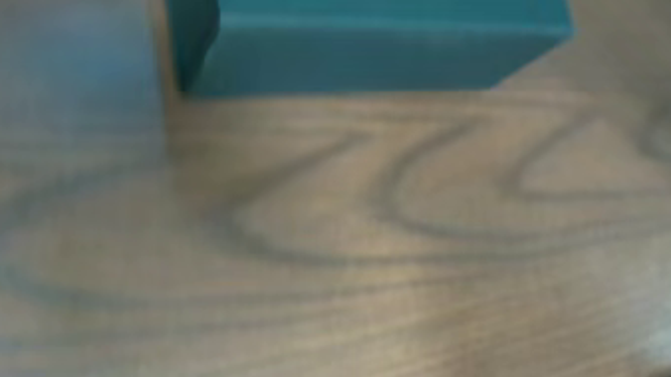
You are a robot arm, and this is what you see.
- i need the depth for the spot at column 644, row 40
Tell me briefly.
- Approximately 0.511 m.
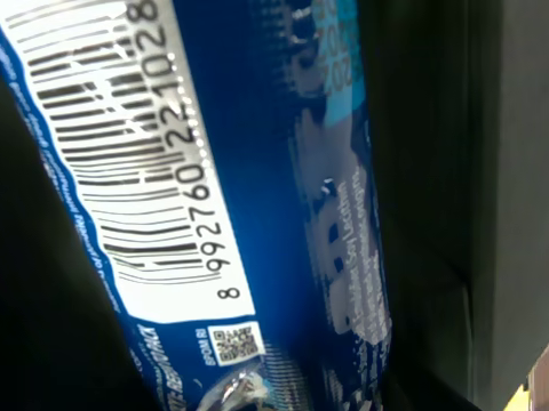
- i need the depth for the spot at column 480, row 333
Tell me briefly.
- Approximately 0.117 m.
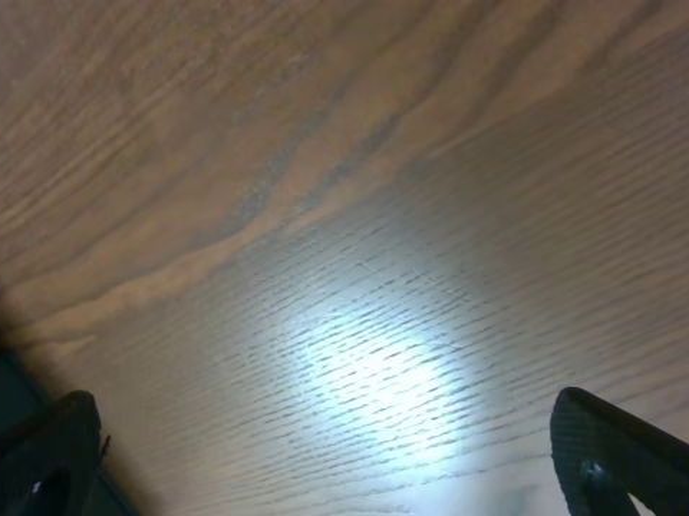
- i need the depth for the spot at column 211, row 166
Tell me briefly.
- Approximately 0.219 m.
